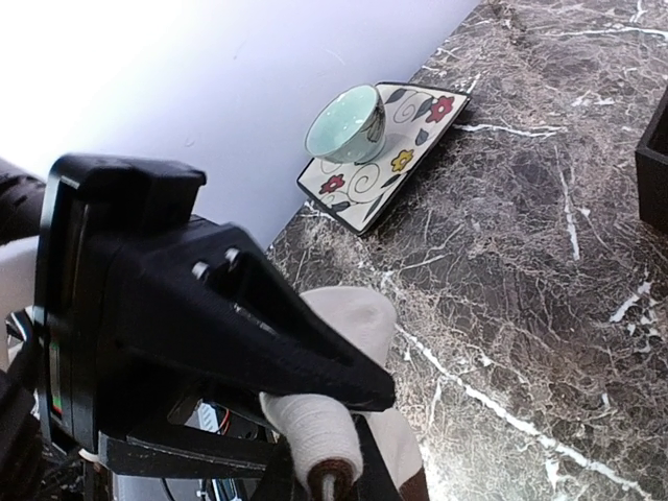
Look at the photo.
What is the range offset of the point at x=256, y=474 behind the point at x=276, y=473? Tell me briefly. Estimated 24 mm.
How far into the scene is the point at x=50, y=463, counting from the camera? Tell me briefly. Estimated at 2164 mm.
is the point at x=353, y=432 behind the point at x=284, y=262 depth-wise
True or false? False.
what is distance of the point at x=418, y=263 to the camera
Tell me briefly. Around 329 mm.
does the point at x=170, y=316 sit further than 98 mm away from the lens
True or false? False.
